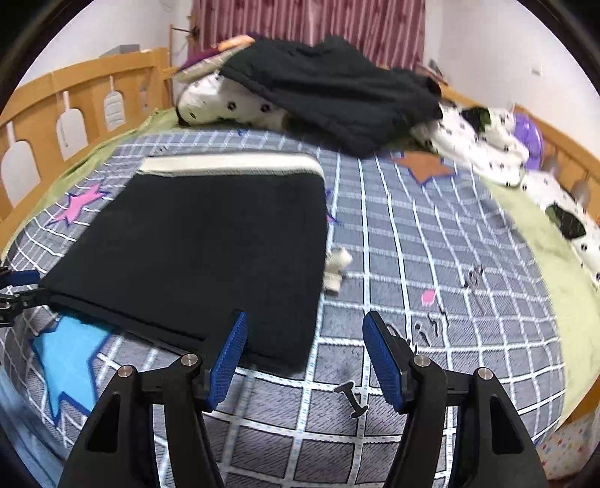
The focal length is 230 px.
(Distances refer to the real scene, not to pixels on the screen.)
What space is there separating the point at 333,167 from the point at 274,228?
10.02 inches

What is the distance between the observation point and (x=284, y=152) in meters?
0.27

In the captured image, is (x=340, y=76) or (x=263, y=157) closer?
(x=263, y=157)

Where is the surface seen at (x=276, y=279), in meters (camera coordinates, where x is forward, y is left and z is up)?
(0.173, 0.020, -0.018)

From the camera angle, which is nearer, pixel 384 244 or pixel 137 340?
pixel 137 340

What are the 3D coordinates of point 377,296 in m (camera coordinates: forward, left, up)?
(0.211, -0.070, -0.039)

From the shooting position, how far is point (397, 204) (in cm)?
33.5

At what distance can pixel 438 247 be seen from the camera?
0.27 meters

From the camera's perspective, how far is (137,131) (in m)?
0.66

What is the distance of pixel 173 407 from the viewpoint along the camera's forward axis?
4.9 centimetres

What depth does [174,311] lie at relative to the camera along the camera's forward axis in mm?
144

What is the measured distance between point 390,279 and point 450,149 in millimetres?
580

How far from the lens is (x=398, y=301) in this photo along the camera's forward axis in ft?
0.68

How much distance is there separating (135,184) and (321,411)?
37.1 centimetres

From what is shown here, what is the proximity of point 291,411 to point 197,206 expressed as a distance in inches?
8.34

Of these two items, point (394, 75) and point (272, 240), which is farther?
point (394, 75)

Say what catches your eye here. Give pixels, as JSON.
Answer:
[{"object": "glossy wooden bedrail", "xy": [86, 97]}]

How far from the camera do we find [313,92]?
417 mm
